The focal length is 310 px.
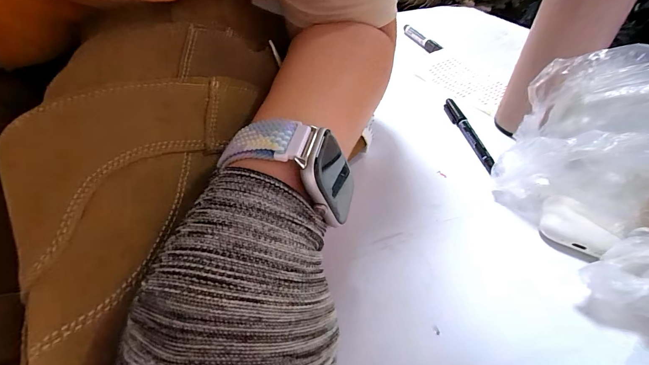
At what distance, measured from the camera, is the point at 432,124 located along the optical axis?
0.407m

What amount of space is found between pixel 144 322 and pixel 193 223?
38 mm

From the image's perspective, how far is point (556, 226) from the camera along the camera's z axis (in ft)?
0.791

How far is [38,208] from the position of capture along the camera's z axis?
5.32 inches

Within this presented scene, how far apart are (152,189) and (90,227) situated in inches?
1.13

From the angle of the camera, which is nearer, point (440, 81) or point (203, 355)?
point (203, 355)

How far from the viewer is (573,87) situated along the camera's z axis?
21.9 centimetres

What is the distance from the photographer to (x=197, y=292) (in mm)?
109

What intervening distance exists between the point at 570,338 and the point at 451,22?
666 mm

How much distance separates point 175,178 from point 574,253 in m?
0.281

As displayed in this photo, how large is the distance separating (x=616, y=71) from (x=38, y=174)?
33.2 cm

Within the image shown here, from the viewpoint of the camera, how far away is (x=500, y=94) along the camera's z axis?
39.3 cm

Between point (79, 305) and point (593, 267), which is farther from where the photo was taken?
point (593, 267)

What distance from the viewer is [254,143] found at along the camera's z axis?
143 millimetres

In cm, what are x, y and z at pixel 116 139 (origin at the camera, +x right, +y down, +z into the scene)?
(-10.3, -2.1, 15.5)

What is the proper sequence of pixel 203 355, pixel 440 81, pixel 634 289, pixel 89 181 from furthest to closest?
pixel 440 81, pixel 634 289, pixel 89 181, pixel 203 355

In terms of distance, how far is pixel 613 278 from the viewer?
19.4cm

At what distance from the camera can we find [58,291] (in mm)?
119

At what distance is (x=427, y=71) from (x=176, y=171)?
40.4 cm

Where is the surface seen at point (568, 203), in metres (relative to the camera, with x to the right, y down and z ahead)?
(0.187, 0.016, 0.241)

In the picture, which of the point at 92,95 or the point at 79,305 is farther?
the point at 92,95

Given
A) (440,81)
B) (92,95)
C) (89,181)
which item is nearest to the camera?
(89,181)

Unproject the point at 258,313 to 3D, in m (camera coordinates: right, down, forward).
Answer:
(-0.024, 0.047, 0.112)
